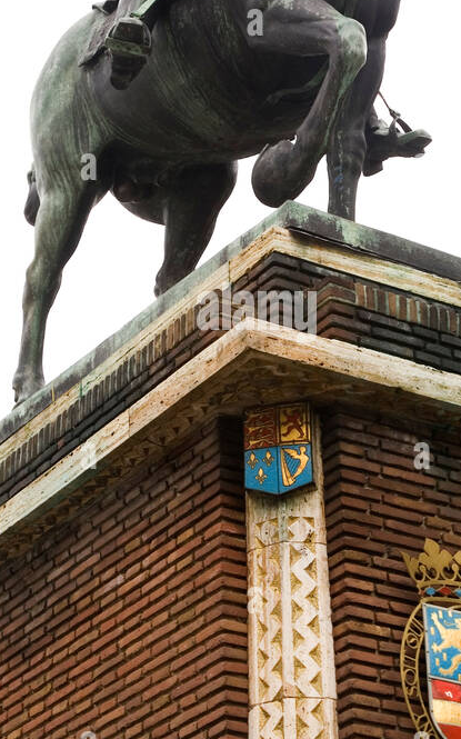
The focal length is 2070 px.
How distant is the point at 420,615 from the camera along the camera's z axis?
962 centimetres

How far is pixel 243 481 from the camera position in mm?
9954

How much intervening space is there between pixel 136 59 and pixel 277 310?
209cm

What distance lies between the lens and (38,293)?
1284 centimetres

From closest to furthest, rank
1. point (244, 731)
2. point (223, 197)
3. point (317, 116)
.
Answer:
point (244, 731) < point (317, 116) < point (223, 197)

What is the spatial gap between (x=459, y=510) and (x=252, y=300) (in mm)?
1454

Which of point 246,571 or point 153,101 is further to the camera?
point 153,101

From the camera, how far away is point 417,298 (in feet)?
34.8

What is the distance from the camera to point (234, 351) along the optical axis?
952 centimetres

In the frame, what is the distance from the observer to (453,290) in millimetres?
10852

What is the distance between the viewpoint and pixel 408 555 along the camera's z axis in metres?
9.77

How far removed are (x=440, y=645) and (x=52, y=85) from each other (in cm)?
498

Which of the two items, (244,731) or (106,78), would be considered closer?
(244,731)

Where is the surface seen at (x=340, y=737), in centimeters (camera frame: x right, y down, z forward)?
(49, 163, 918)

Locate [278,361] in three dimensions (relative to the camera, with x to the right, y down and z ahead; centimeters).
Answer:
(22, -4, 954)

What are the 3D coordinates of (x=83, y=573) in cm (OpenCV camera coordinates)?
(-77, 107, 1083)

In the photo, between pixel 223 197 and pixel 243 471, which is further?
pixel 223 197

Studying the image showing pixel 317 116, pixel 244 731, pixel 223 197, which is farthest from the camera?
pixel 223 197

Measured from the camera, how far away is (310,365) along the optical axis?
9.59m

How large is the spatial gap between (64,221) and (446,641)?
440 cm

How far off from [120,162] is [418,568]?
410 centimetres

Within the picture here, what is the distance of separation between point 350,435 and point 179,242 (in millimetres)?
3547

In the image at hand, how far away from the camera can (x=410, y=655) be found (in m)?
9.48
